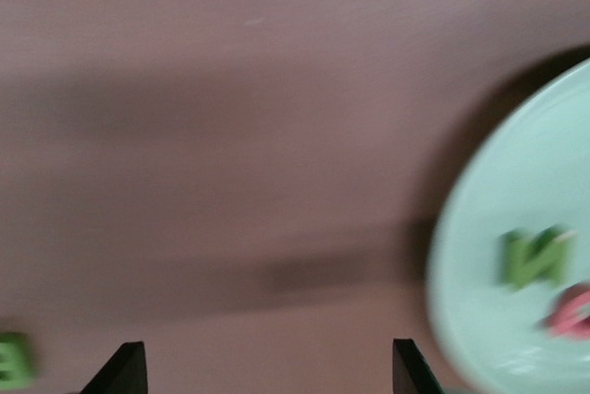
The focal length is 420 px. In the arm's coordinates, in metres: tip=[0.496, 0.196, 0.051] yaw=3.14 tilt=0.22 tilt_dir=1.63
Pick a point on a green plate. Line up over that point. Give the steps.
Green plate: pixel (559, 165)
Where the gripper would land: (273, 275)
Error right in the picture ≈ 0.138 m
Error up in the picture ≈ 0.057 m
Picture right, in the arm's axes = (cos(yaw), sin(yaw)) = (cos(3.14), sin(3.14)) = (-1.000, 0.002)
Picture up, in the arm's axes = (-sin(yaw), cos(yaw)) = (-0.002, -1.000)
Move = error right × picture right + error up × picture up = 0.138 × (-1.000, 0.002) + 0.057 × (-0.002, -1.000) = (-0.138, -0.057) m
Target = tip + move = (0.496, 0.196) + (-0.138, -0.057) = (0.358, 0.139) m
Length of the move = √((-0.138)² + (-0.057)²) = 0.149 m
Lined up to begin with (within 0.02 m)? 0.149 ≥ 0.02, so no
